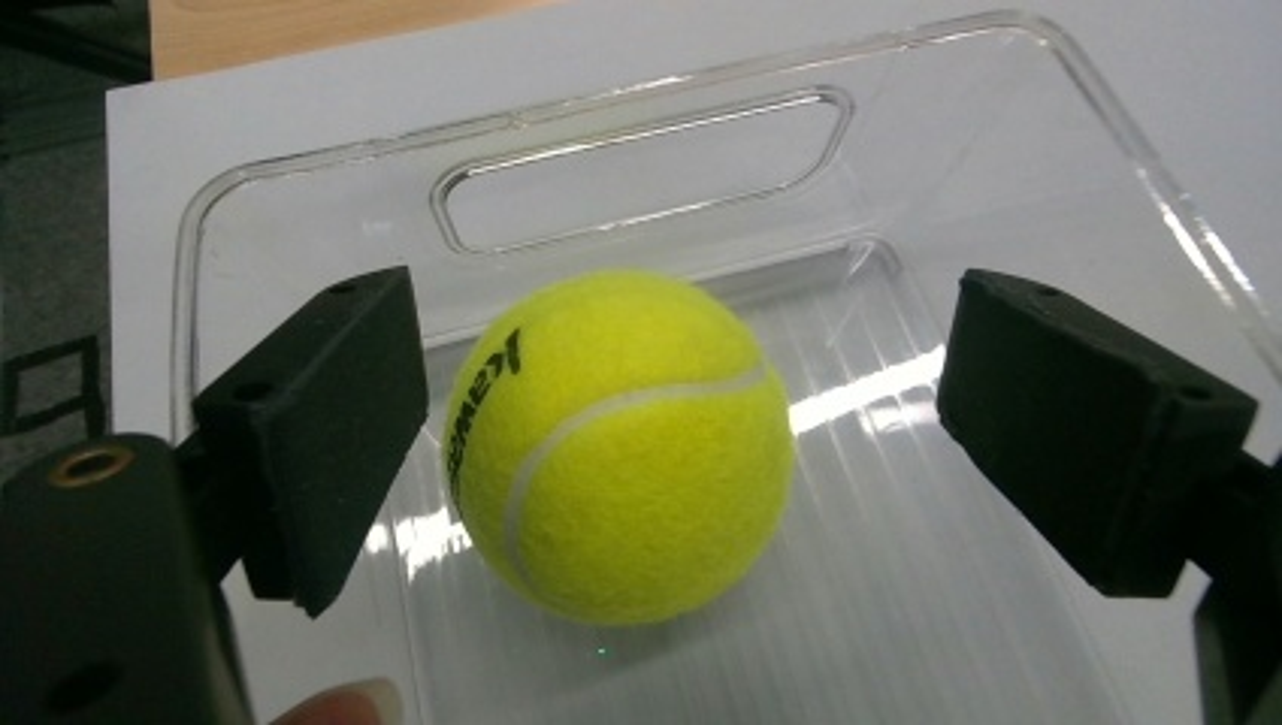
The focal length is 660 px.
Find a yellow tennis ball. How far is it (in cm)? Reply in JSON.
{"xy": [618, 445], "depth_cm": 10.3}
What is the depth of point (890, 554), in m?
0.158
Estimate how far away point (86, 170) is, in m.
1.009
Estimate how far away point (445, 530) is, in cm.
15.8
